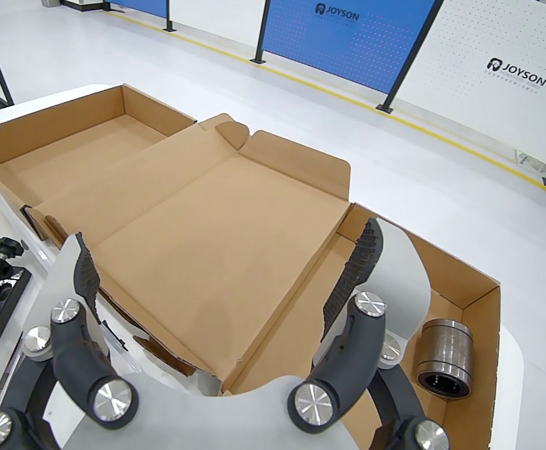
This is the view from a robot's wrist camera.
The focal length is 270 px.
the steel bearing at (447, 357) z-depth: 12 inches
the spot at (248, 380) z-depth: 11 inches
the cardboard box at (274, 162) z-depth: 18 inches
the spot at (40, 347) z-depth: 3 inches
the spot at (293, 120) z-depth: 85 inches
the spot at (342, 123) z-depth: 90 inches
